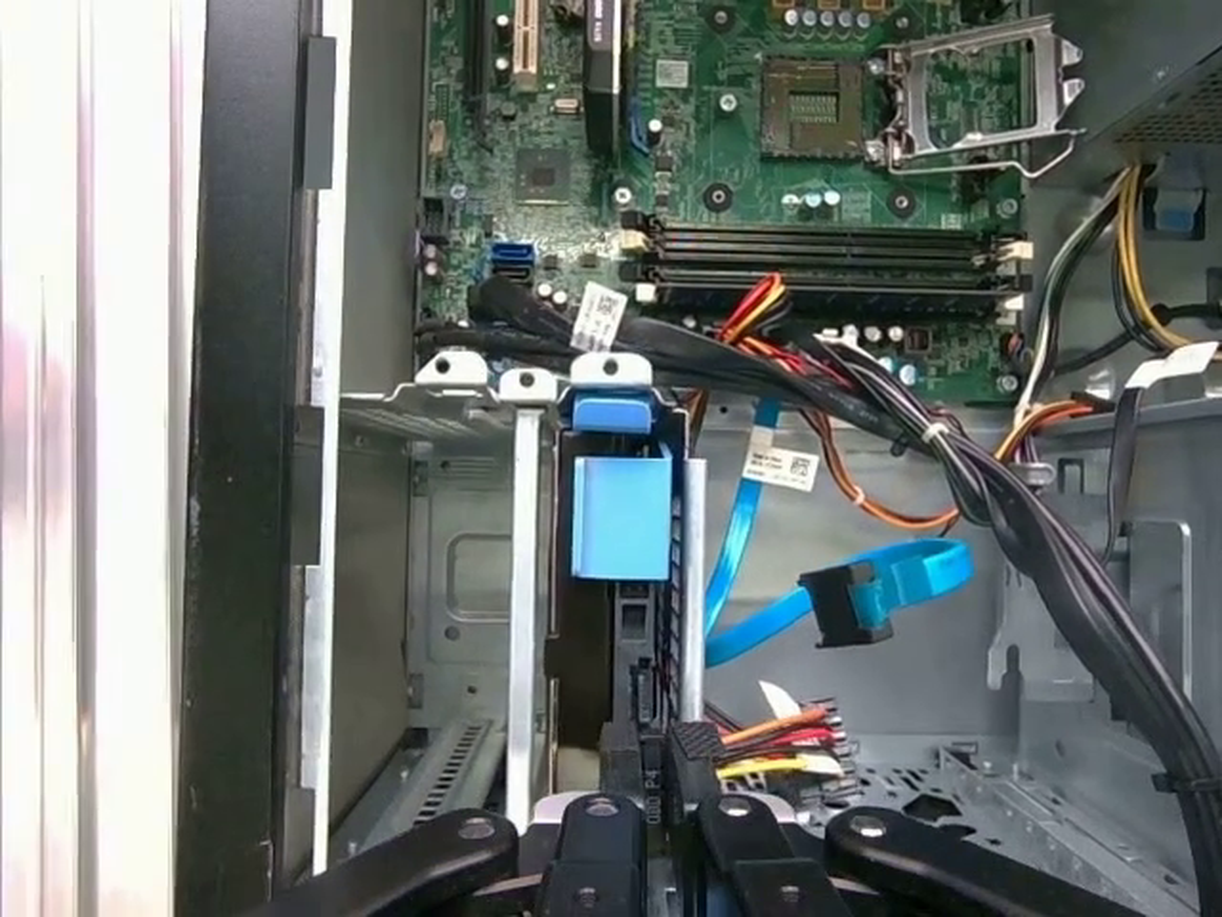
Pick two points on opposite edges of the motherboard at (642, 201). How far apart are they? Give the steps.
Physical span ≈ 24.1 cm
Edge pixels: (422, 201), (1020, 201)
Apparent span = 1020 - 422 = 598 px
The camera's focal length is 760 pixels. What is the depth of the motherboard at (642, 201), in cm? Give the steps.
Depth = focal length * physical span / apparent span = 760 * 24.1 / 598 = 30.6 cm
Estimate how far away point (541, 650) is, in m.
0.167
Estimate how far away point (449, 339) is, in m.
0.263
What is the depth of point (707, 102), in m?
0.308
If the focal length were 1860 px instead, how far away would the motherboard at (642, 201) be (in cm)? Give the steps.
Depth = focal length * physical span / apparent span = 1860 * 24.1 / 598 = 75.0 cm
